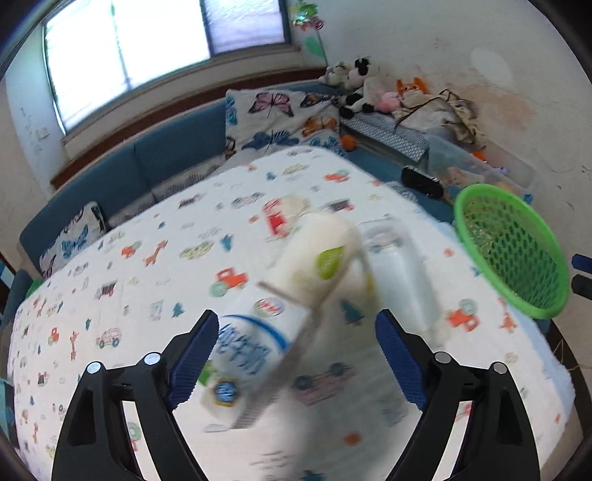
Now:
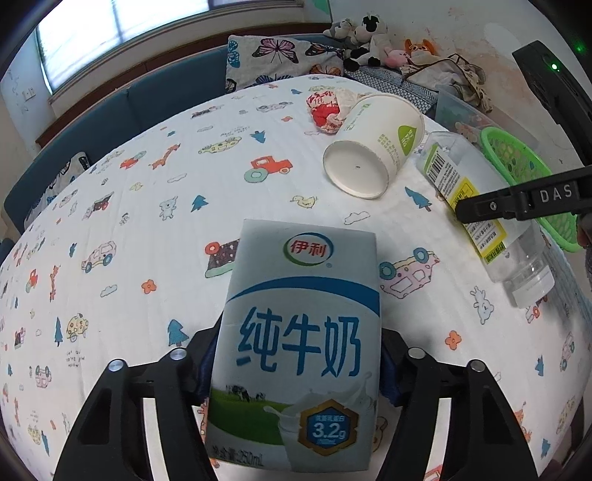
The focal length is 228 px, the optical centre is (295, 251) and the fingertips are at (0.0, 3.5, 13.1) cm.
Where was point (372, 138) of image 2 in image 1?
[287, 278]
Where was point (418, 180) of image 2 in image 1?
[359, 285]
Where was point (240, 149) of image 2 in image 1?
[210, 257]
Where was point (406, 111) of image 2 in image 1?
[331, 230]
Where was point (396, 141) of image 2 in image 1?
[312, 273]
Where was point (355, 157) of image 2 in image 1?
[273, 295]
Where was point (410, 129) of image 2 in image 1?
[334, 251]
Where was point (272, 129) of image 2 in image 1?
[239, 233]
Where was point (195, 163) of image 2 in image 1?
[177, 267]
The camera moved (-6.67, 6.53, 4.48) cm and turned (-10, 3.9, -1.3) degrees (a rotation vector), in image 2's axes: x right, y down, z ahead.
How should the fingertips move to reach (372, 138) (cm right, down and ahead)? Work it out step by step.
Same point in image 1: (287, 278)
Lens distortion: too large to triangulate
Estimated depth: about 13.1 cm
Right of the camera: about 5.1 cm
Down from the camera: about -7.5 cm
Offset = (right, down, depth) - fingertips = (5.1, -7.5, 13.1) - (0.0, 3.5, 13.1) = (5.1, -11.0, 0.0) cm
Between the fingers? no
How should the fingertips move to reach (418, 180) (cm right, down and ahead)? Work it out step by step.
Same point in image 1: (359, 285)
Lens distortion: too large to triangulate
Estimated depth: about 18.3 cm
Right of the camera: about 11.5 cm
Down from the camera: about -6.7 cm
Offset = (right, down, depth) - fingertips = (11.5, -6.7, 18.3) - (0.0, 3.5, 13.1) = (11.5, -10.2, 5.2) cm
Between the fingers? no
